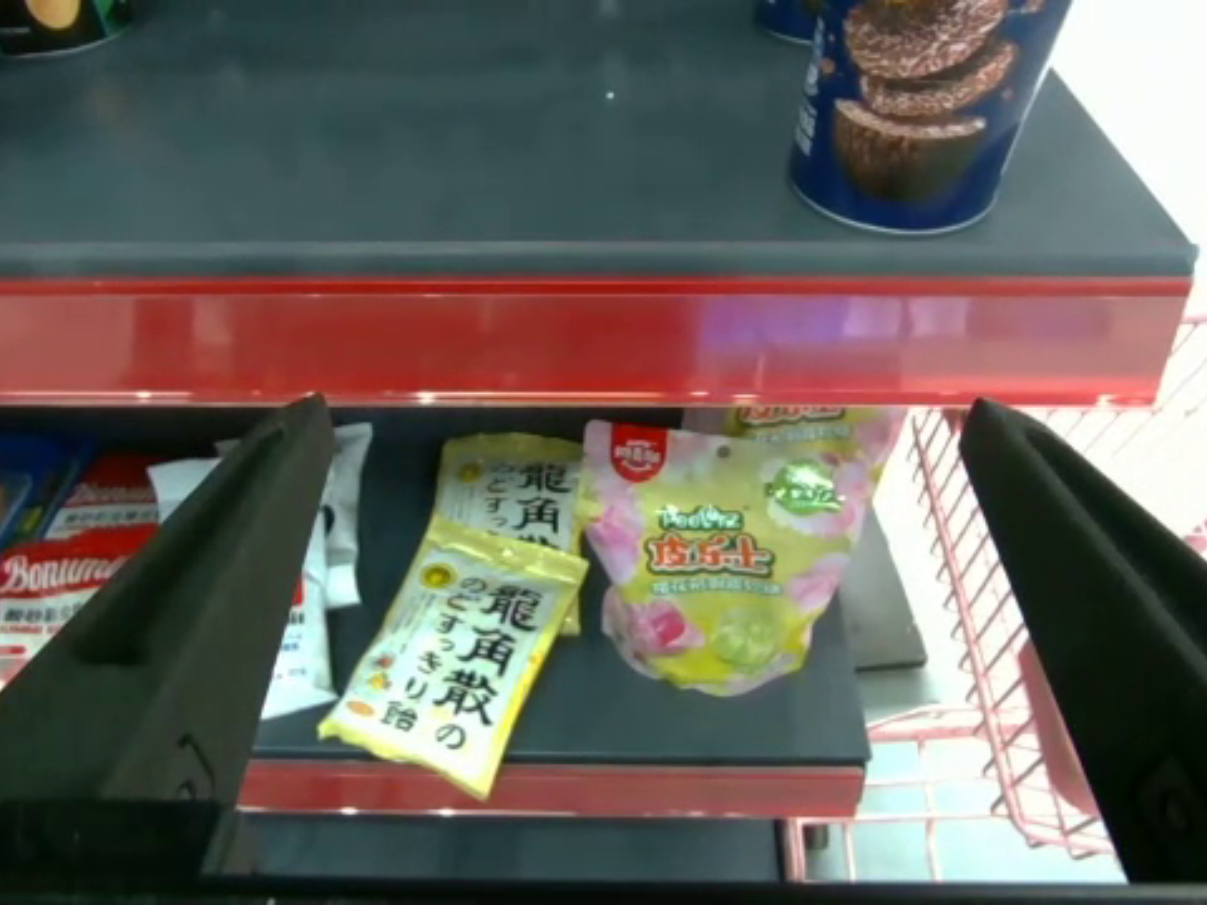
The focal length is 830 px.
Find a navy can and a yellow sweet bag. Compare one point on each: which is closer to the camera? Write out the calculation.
Navy can: at (926, 66), depth ≈ 21.1 cm
Yellow sweet bag: at (451, 662), depth ≈ 59.4 cm
Depths: 21.1 < 59.4
Answer: navy can
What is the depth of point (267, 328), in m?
0.241
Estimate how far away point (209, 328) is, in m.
0.241
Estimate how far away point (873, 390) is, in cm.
25.5
